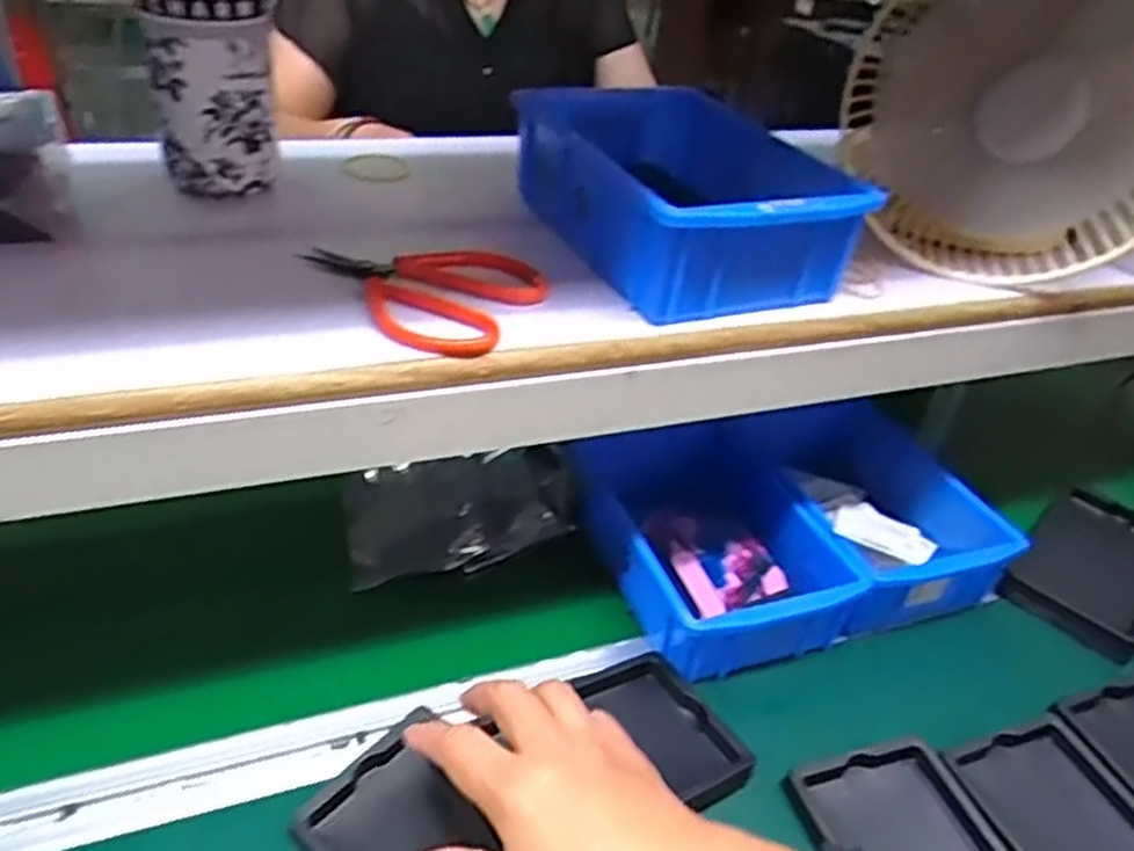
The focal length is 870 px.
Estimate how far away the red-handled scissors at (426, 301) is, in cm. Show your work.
Opposite edges: (314, 266), (534, 267)
Actual size across the line of sight ≈ 11.1 cm
Apparent size = √((534 - 314)² + (267 - 266)²) = 220 px
Depth = focal length × actual size / apparent size = 870 × 11.1 / 220 = 43.9 cm
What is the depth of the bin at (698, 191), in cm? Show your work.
Opposite edges: (513, 94), (842, 278)
Actual size across the line of sight ≈ 21.8 cm
Apparent size = √((842 - 513)² + (278 - 94)²) = 377 px
Depth = focal length × actual size / apparent size = 870 × 21.8 / 377 = 50.3 cm
